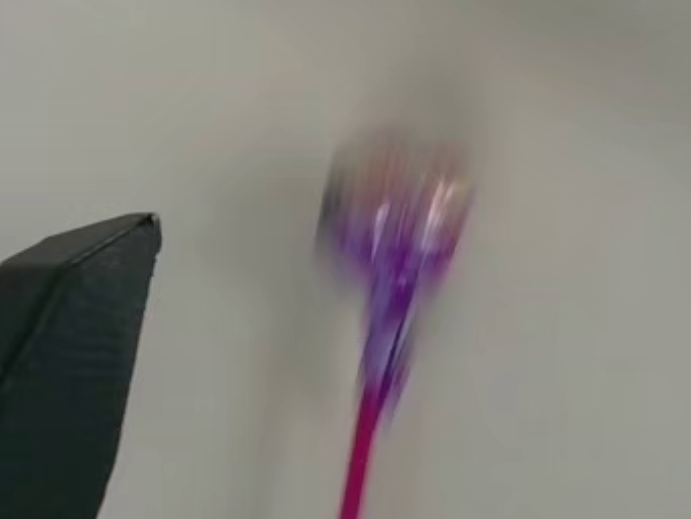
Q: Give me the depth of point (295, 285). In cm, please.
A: 14.3 centimeters
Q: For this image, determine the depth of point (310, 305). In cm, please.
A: 14.4 centimeters
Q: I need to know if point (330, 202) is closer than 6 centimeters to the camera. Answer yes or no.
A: no
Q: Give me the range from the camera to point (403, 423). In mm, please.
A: 146 millimeters
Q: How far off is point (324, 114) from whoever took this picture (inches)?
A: 5.6 inches
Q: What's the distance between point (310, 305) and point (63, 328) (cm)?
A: 7.3 centimeters
